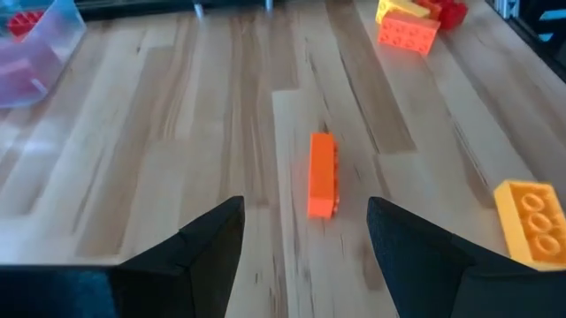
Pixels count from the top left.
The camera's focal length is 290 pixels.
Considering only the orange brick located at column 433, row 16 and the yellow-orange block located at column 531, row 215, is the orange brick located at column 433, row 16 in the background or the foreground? The background
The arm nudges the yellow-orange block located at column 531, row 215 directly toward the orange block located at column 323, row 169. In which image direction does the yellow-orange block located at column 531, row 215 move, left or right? Left
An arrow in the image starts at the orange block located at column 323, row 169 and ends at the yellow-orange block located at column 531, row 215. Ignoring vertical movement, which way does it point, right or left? Right
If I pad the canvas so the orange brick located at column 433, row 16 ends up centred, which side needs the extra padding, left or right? Right
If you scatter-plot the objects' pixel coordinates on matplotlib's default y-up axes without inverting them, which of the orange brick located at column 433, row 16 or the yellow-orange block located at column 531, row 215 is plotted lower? The orange brick
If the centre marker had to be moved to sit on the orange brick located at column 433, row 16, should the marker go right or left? Right
